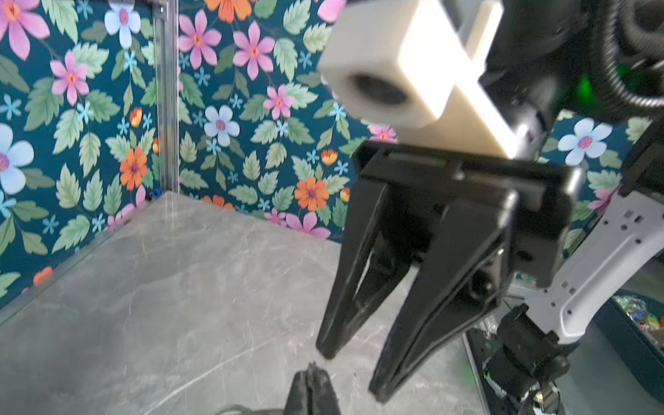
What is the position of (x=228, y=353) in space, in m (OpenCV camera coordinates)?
(-0.154, 0.203, 0.431)

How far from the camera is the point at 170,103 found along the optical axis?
2.194 feet

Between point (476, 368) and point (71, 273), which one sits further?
point (476, 368)

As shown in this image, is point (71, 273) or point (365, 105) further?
point (71, 273)

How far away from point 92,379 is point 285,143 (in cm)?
52.8

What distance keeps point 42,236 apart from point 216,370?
0.348m

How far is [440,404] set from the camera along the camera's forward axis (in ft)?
1.518

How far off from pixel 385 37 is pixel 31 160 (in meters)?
0.558

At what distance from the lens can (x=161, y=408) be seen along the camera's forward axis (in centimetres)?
35.1

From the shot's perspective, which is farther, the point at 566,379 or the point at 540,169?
the point at 566,379

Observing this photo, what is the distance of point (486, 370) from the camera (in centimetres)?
51.8

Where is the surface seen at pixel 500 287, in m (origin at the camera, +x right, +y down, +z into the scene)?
(0.066, 0.030, 0.122)

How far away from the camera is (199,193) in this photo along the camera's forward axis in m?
0.789

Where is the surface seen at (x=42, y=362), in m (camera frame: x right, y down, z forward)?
(-0.367, 0.184, 0.351)

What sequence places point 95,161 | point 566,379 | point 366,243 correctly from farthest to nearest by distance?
point 566,379 → point 95,161 → point 366,243

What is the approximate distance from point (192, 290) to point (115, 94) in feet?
1.206

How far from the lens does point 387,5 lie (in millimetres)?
82

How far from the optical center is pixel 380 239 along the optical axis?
0.510 ft

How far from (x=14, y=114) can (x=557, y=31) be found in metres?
0.574

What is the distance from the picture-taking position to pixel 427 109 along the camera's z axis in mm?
90

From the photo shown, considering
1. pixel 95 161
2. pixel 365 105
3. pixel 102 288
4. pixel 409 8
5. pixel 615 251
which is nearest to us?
pixel 409 8

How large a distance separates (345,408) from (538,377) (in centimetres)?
28.8

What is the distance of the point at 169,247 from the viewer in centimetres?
56.7
